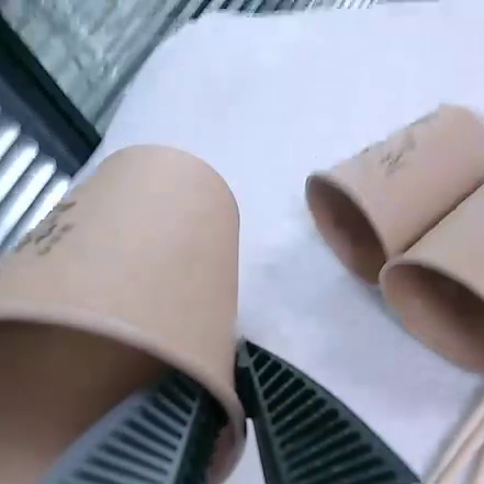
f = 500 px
the brown paper cup at pixel (384, 197) how wide
(in cm) Format: JSON

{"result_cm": 4.3}

Depth to the brown paper cup at pixel (384, 197), please. (in cm) Format: JSON

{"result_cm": 20.3}

